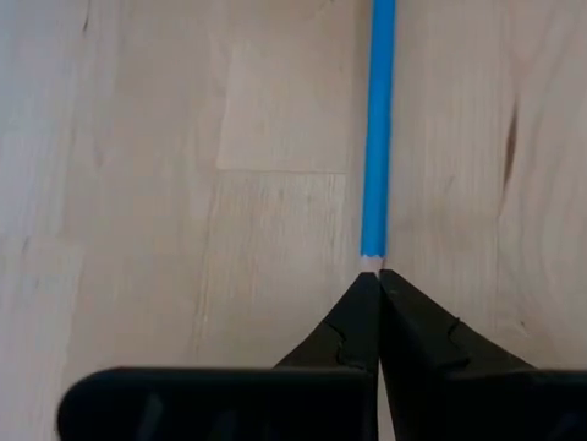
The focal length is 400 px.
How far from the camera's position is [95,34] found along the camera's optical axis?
0.157m

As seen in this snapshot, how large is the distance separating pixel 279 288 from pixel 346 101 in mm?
64

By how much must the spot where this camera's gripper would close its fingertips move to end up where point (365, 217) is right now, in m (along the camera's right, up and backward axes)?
(0.001, 0.021, -0.011)

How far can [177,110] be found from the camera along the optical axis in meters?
0.143

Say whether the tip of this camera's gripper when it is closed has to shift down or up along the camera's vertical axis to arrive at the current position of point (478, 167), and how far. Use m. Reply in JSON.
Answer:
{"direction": "up", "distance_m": 0.036}

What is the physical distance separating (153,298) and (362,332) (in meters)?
0.085

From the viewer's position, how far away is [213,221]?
13.2 centimetres

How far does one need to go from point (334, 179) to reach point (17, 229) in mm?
114

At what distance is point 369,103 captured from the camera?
12.5 centimetres

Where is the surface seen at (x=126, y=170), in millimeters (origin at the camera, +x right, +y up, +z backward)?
(-57, 17, -143)

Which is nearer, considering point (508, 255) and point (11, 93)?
point (508, 255)

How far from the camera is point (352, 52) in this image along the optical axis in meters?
0.132

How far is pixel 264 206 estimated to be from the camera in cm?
12.9

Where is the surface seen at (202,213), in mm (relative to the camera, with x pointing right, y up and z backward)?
(-29, 2, -133)

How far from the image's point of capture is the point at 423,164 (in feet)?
0.392

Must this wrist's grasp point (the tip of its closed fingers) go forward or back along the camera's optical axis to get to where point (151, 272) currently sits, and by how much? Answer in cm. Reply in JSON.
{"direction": "forward", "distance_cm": 2.6}

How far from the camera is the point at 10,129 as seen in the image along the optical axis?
15.8 cm

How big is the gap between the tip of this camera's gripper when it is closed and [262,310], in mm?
35

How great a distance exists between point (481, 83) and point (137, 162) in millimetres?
117

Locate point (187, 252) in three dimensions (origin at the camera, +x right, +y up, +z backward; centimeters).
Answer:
(-3.4, -1.1, -13.2)

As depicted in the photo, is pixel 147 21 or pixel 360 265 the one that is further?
pixel 147 21

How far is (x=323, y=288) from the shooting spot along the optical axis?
0.120 meters

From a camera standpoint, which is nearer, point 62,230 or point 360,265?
point 360,265

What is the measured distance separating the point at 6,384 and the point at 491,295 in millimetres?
157

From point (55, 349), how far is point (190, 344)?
0.156 ft
